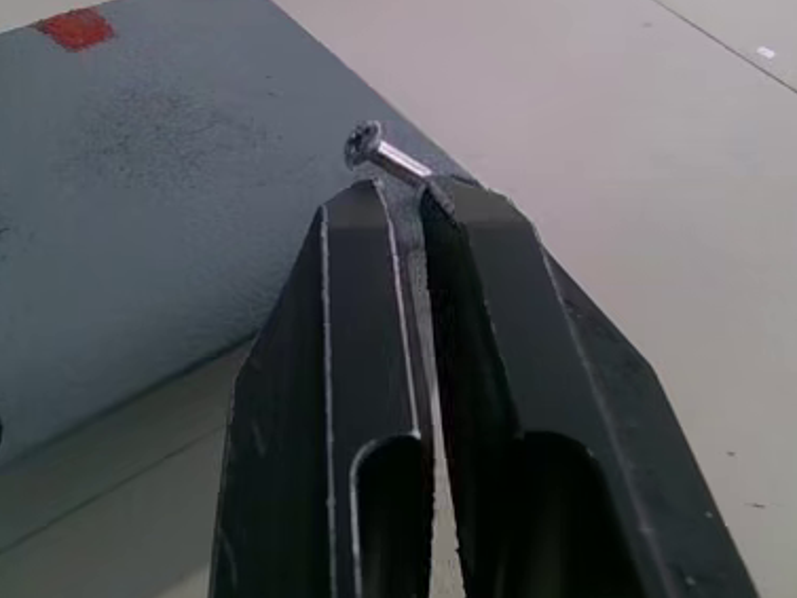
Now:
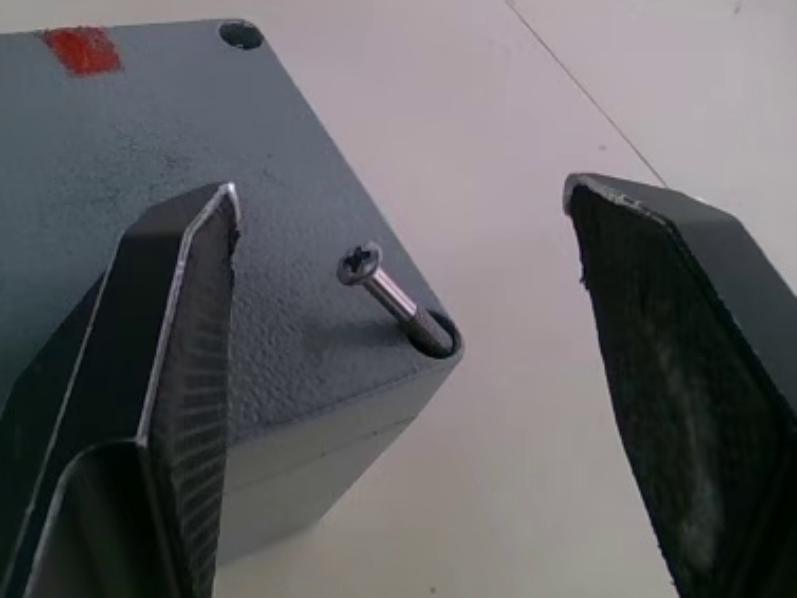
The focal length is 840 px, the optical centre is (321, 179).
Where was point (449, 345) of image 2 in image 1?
moved
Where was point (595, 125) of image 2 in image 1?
[633, 5]
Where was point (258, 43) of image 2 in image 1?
out of view
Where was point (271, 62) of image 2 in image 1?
out of view
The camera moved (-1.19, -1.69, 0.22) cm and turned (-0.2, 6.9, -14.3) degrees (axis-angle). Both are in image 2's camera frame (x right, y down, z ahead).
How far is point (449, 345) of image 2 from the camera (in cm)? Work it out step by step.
Match in image 1: it moved, so can't triangulate
Depth: about 11.6 cm
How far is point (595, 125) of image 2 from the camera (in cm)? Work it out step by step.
Match in image 1: (633, 5)
Lens distortion: small
Corrected for the turn = (633, 5) rotated by (0.2, -6.9, 14.3) degrees = (555, 76)
Parallax in y = 76 - 125 = -49 px
Pixels from centre = 76 - 179 = -103 px
Depth = (focal length * move down - pixels from centre * move ahead) / parallax = (840 * (-1.69) - (-103) * 0.22) / (-49) = (-1419.6 - (-22.66)) / (-49) = -1396.94 / (-49) = 28.5 cm
